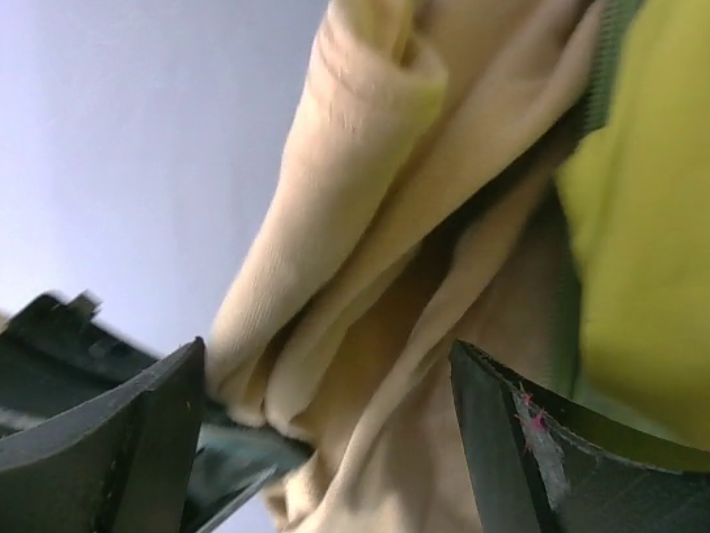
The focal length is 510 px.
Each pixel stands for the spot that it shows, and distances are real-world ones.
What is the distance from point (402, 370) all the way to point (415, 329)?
0.012m

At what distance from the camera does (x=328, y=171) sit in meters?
0.110

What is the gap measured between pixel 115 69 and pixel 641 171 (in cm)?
52.6

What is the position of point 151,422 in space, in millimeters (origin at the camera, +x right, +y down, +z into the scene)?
(-41, 31, 99)

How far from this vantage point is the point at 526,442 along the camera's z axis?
3.68 inches

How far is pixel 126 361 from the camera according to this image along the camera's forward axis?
6.98 inches

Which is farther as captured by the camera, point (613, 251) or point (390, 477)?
point (390, 477)

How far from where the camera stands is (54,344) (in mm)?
177

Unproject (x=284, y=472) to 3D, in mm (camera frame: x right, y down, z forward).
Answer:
(-21, 61, 149)

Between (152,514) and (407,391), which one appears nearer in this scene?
(152,514)

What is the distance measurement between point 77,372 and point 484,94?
15.6 cm

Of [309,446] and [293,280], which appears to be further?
[309,446]

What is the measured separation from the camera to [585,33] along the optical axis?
0.408ft

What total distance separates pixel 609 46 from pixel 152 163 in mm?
496

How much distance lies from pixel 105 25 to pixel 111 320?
0.306 meters

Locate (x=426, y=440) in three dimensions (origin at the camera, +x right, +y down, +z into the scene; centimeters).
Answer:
(2.1, 5.1, 14.9)

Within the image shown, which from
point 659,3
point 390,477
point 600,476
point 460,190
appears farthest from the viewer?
point 390,477

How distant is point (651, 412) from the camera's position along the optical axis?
0.338 ft

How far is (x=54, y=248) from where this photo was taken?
1.730 ft

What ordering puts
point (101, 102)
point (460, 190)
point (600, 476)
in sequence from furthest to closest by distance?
1. point (101, 102)
2. point (460, 190)
3. point (600, 476)

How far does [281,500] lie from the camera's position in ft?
0.539

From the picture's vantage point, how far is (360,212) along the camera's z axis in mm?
116

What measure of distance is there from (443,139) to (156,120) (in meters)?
0.472
